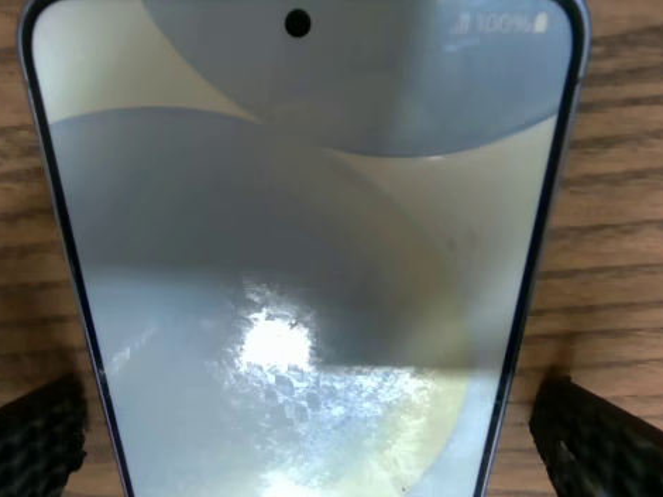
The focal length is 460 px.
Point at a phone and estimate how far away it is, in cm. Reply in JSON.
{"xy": [303, 139], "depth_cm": 7.3}
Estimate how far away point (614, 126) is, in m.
0.071
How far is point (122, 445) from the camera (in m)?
0.099
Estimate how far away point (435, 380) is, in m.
0.090
